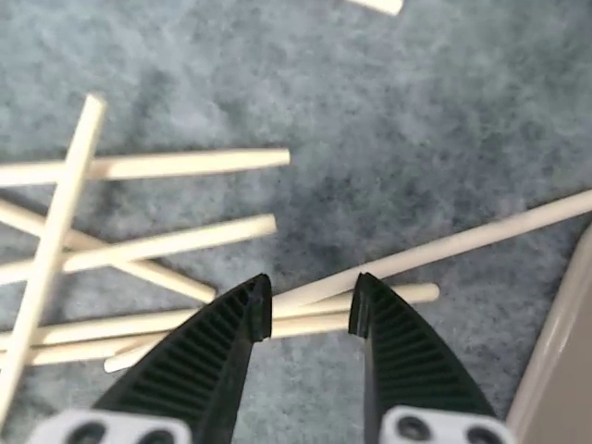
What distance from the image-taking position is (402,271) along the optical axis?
13.5 cm

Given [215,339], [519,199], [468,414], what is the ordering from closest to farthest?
1. [468,414]
2. [215,339]
3. [519,199]

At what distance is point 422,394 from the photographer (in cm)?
8.4

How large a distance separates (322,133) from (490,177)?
53 millimetres

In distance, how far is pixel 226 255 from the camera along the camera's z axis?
13.5 cm

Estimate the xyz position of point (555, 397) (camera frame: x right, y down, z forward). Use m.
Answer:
(0.090, 0.063, 0.150)

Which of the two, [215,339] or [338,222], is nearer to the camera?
[215,339]

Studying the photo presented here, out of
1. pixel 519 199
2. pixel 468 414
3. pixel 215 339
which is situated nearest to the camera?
pixel 468 414

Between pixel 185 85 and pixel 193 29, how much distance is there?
1.5 centimetres

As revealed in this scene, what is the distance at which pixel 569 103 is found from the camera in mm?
120

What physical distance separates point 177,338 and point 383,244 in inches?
2.72

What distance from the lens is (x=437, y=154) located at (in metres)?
0.12

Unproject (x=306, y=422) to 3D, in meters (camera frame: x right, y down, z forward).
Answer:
(0.001, 0.076, 0.159)

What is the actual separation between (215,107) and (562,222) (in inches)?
4.40

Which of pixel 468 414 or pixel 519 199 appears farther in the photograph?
pixel 519 199

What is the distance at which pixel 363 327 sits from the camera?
0.11m

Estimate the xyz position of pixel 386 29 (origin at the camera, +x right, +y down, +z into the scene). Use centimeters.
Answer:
(2.2, -5.2, 11.3)

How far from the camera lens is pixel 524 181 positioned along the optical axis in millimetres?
128

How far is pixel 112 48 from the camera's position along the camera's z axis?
11.5 cm

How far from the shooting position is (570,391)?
0.15 meters

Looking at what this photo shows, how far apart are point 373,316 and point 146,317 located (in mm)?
79

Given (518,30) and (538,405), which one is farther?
(538,405)

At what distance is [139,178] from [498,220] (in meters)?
0.11
